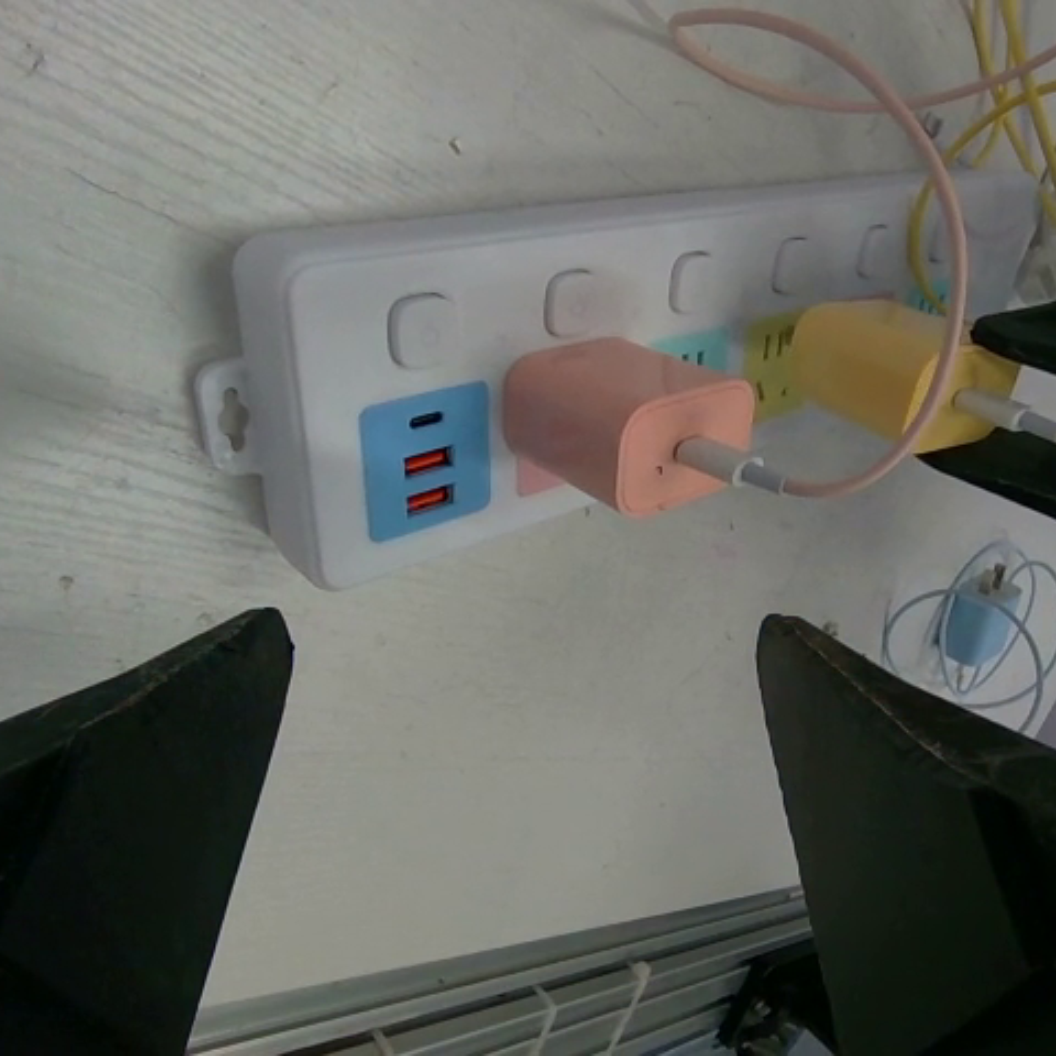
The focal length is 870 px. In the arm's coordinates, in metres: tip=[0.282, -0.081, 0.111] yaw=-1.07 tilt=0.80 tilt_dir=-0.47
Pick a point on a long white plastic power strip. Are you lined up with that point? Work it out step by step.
Long white plastic power strip: pixel (306, 289)
Spot straight below the gripper: (343, 510)
Offset right in the picture ≈ -0.003 m
Offset up in the picture ≈ 0.049 m
Picture right, in the arm's axes = (cos(yaw), sin(yaw)) = (cos(-1.07), sin(-1.07)) = (0.480, -0.877)
Picture up, in the arm's axes = (-sin(yaw), cos(yaw)) = (0.877, 0.480)
Move = offset right * picture right + offset up * picture up = -0.003 * (0.480, -0.877) + 0.049 * (0.877, 0.480) = (0.042, 0.026) m
Target = tip + move = (0.282, -0.081) + (0.042, 0.026) = (0.324, -0.055) m
Length of the move = sqrt(0.042^2 + 0.026^2) = 0.049 m
Lined up (within 0.02 m)? 0.049 >= 0.02, so no
